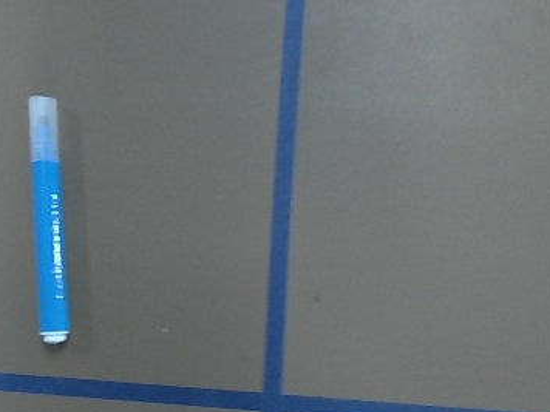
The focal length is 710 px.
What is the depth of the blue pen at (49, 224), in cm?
38.5
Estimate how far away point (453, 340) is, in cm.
37.2
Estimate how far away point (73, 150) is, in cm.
39.6
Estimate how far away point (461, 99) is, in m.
0.376
